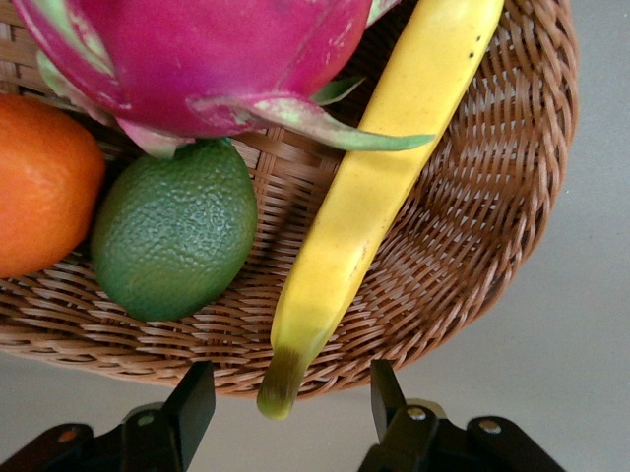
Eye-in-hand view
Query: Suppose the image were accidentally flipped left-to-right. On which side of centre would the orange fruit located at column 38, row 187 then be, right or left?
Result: right
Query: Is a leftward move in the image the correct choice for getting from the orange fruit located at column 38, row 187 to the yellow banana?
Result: no
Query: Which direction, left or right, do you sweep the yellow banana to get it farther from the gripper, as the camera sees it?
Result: right
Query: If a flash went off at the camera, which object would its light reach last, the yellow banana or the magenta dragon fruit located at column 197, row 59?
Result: the yellow banana
